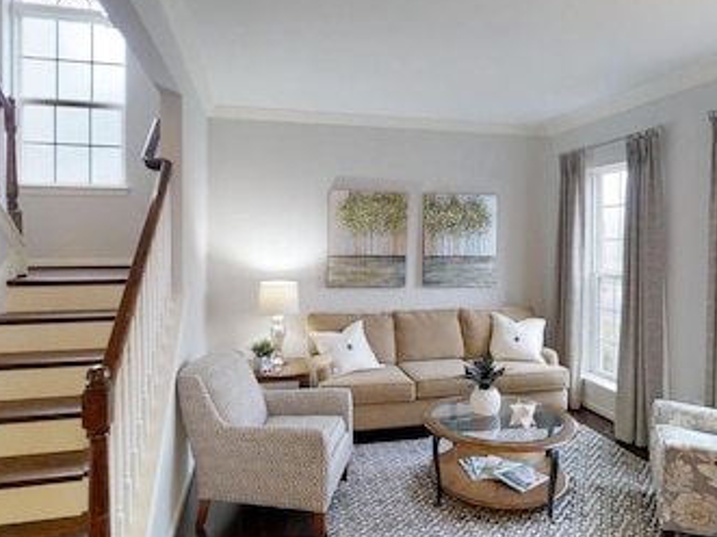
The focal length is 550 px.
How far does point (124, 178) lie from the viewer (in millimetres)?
4477

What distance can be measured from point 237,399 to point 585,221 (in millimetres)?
3276

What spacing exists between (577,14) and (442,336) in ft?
9.49

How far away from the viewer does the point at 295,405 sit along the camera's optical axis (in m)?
3.51

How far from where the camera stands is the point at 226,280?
4.75m

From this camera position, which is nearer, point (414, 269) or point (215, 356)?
point (215, 356)

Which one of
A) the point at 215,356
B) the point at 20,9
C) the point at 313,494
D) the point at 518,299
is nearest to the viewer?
the point at 313,494

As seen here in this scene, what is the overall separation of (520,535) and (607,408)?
218cm

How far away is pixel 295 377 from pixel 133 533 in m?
1.82

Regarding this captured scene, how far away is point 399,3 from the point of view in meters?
2.61

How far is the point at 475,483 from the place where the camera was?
3266 mm

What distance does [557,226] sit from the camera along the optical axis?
5045mm

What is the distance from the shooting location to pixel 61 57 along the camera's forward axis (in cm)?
437

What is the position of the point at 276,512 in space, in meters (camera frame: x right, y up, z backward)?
(-0.46, -1.38, -3.26)

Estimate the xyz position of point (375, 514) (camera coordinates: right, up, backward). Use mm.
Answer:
(111, -1357, -3133)

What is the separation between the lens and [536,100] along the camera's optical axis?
434 cm

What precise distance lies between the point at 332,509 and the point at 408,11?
2745 mm

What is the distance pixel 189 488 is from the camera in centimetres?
355

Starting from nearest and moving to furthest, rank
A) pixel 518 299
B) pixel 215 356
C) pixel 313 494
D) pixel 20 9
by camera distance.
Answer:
pixel 313 494 < pixel 215 356 < pixel 20 9 < pixel 518 299

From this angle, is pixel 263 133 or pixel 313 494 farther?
pixel 263 133

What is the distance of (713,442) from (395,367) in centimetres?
238

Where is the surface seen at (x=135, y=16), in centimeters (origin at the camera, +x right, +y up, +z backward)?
(-84, 96, -208)
